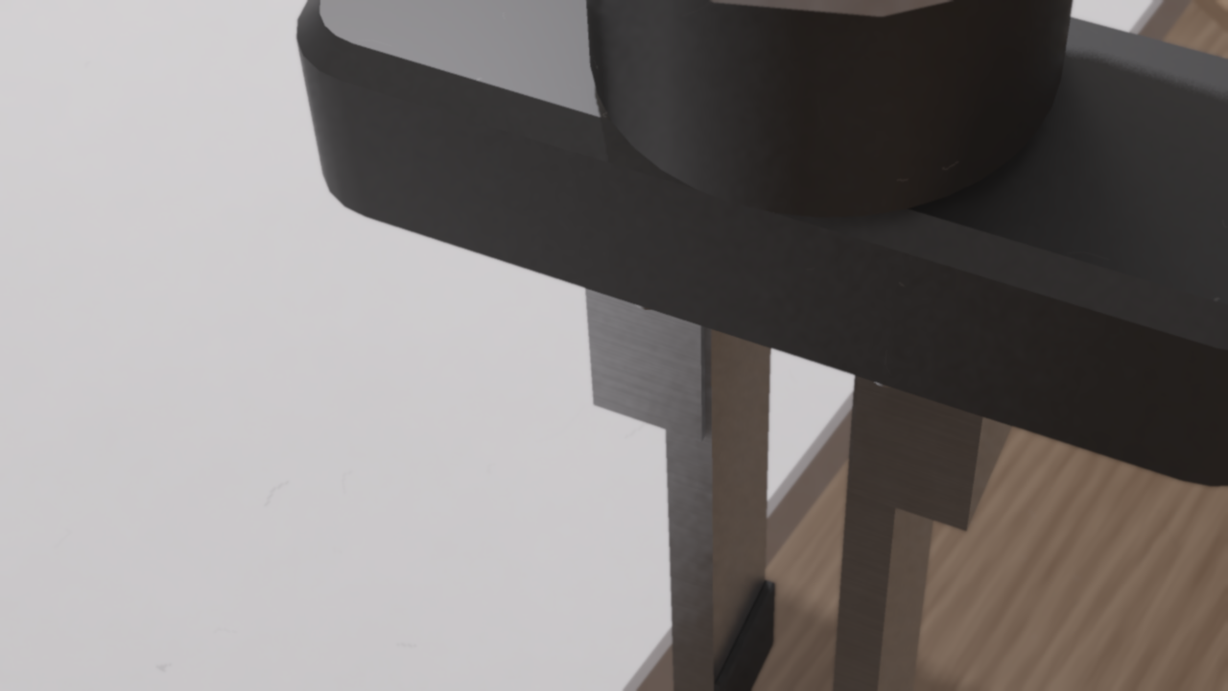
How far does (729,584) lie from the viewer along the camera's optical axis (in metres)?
0.378

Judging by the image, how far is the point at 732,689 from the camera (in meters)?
0.396

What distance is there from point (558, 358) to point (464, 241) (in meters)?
0.275

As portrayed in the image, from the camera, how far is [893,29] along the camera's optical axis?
0.803 ft

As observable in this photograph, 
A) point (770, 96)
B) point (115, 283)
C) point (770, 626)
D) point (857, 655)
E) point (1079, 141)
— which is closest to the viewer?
point (770, 96)

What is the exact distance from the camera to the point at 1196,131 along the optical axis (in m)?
0.278

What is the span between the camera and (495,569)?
1.768ft

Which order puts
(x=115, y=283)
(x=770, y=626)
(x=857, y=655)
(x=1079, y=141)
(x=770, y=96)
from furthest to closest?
(x=115, y=283) > (x=770, y=626) > (x=857, y=655) > (x=1079, y=141) > (x=770, y=96)

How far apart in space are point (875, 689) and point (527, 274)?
25.1cm

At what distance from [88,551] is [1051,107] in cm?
32.2

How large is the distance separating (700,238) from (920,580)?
0.363ft

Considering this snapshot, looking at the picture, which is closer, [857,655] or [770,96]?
[770,96]

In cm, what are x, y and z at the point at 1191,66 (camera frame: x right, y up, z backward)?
(7.1, 3.4, -28.5)

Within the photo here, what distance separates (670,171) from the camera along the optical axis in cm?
27.2

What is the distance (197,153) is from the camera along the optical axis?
2.047 feet

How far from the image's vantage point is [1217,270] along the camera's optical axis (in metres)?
0.263

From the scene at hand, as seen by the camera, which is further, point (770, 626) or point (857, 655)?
point (770, 626)

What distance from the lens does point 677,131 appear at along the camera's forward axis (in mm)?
265

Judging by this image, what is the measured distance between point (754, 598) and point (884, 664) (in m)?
0.038

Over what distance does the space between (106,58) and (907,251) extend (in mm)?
420

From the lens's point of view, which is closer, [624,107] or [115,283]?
[624,107]

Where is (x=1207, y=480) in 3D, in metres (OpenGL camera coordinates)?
(0.072, -0.016, -0.279)

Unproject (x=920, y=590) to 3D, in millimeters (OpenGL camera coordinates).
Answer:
(50, -40, -379)
